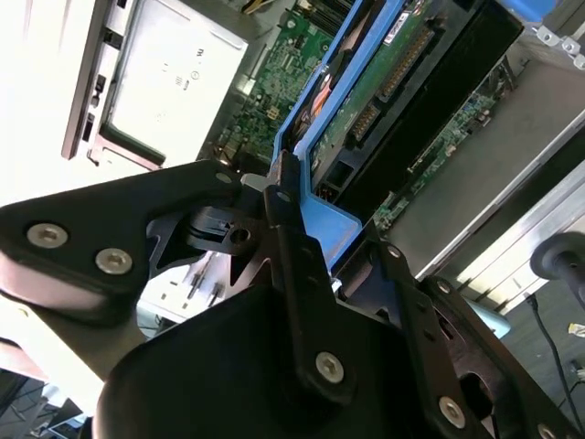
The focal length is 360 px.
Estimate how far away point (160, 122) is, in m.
0.295
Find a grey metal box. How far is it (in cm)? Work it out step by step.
Position in the image: (175, 82)
Edge pixels: (125, 63), (219, 106)
Apparent size = sqrt((219 - 125)^2 + (106 - 63)^2) = 103 px
Actual size: about 7.6 cm
Distance = focal length * actual size / apparent size = 360 * 7.6 / 103 = 26.6 cm
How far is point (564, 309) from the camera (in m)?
1.656
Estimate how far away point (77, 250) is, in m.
0.067
